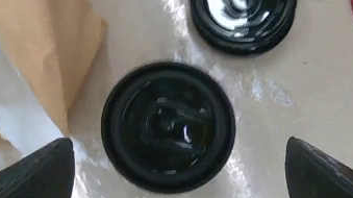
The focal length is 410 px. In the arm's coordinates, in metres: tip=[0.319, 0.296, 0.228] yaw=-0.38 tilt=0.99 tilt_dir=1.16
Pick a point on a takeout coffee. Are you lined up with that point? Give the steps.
Takeout coffee: at (168, 125)
Going straight down, the gripper lands at: (176, 146)
Offset right in the picture ≈ -0.005 m
Offset up in the picture ≈ 0.013 m
Picture right, in the arm's axes = (cos(yaw), sin(yaw)) = (cos(-0.38), sin(-0.38)) = (0.929, -0.371)
Picture up, in the arm's axes = (-sin(yaw), cos(yaw)) = (0.371, 0.929)
Move = offset right · picture right + offset up · picture up = -0.005 · (0.929, -0.371) + 0.013 · (0.371, 0.929) = (0.000, 0.014) m
Goal = tip + move = (0.319, 0.296) + (0.000, 0.014) = (0.319, 0.310) m
Distance to move = √(0.000² + 0.014²) = 0.014 m
Lined up (within 0.02 m)? 0.014 < 0.02, so yes
